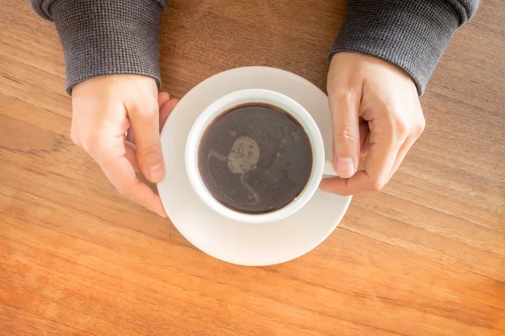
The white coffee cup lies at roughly 19 inches from the camera.
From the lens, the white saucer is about 20 inches away.
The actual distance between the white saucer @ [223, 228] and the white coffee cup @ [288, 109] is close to 4 inches.
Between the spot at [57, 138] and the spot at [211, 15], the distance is 6 inches.
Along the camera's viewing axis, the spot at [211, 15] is 22 inches out.
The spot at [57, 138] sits 22 inches from the camera.
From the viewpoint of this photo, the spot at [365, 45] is 19 inches away.
